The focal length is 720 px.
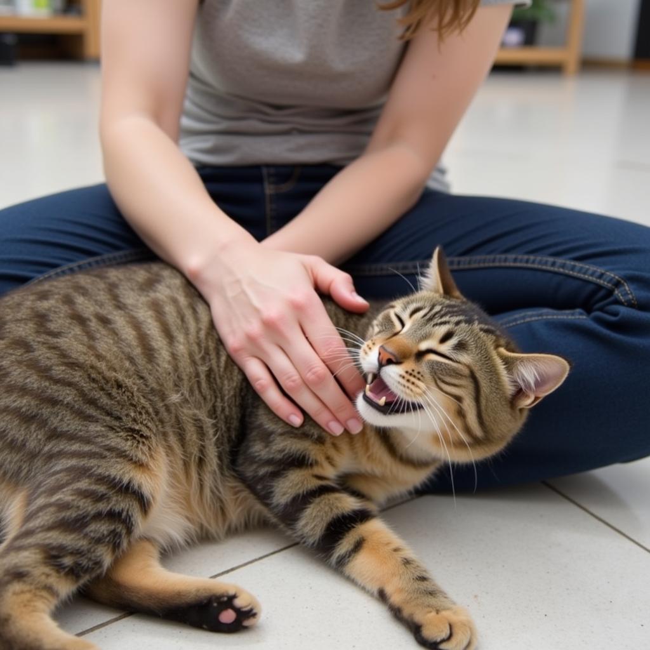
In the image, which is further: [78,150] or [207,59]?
[78,150]

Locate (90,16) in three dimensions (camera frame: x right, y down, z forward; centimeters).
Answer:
(-218, -288, 673)

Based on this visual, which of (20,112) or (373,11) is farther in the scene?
(20,112)

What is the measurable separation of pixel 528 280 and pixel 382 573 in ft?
2.04

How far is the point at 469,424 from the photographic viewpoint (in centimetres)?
113

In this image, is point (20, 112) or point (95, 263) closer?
point (95, 263)

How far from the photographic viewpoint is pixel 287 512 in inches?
44.1

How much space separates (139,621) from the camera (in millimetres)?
979

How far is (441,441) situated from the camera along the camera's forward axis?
1127 millimetres

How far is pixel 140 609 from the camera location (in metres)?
0.98

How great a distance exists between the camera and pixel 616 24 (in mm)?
8258

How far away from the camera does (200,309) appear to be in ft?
4.14

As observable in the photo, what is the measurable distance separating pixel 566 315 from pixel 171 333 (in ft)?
2.25

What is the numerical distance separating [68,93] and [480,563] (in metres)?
4.98

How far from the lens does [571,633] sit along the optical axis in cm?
99

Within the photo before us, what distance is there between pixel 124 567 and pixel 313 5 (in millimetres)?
1071

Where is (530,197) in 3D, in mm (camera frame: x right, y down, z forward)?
(829, -514, 2918)

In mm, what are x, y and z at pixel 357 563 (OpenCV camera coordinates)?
(48, 352, 1063)

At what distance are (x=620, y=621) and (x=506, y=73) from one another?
813 cm

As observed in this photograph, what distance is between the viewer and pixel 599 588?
1.08 m

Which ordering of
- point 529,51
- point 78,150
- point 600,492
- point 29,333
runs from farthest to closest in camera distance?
point 529,51 > point 78,150 > point 600,492 > point 29,333

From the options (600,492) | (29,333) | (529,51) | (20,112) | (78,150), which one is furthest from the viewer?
(529,51)

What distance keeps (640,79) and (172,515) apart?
24.7 ft
